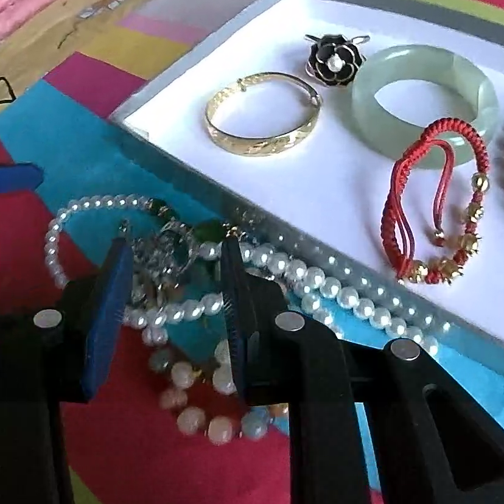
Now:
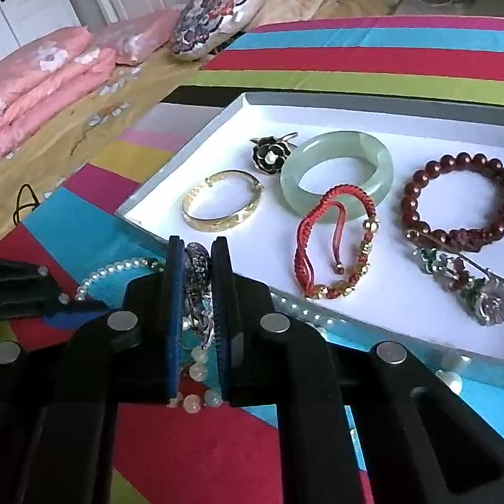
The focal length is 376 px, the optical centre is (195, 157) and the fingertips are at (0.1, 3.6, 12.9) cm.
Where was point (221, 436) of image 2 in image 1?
[258, 477]
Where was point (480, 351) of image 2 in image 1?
out of view
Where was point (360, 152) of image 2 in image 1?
[449, 79]
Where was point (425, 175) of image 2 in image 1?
out of view
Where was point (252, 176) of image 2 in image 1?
[307, 85]
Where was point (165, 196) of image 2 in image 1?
[181, 99]
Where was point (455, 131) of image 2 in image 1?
out of view
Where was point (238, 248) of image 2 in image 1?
[290, 187]
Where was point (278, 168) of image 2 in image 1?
[343, 79]
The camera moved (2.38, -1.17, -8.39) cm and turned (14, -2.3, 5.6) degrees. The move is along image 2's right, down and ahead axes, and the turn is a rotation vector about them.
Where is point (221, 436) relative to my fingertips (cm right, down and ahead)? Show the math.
Match in image 1: (258, 477)
Lens distortion: too large to triangulate
Depth by eye ≈ 14.3 cm
Right of the camera ≈ 1.2 cm
Down from the camera ≈ 13.4 cm
Offset = (right, down, depth) - fingertips = (1.2, 13.4, 14.3) - (0.1, 3.6, 12.9) = (1.1, 9.8, 1.4) cm
Would the fingertips close on that exact spot? no
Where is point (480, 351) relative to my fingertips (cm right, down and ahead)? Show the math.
Match in image 1: out of view, so can't triangulate
Depth by eye ≈ 11.7 cm
Right of the camera ≈ 13.0 cm
Down from the camera ≈ 8.9 cm
Offset = (right, down, depth) - fingertips = (13.0, 8.9, 11.7) - (0.1, 3.6, 12.9) = (12.9, 5.3, -1.2) cm
Would the fingertips close on that exact spot? no
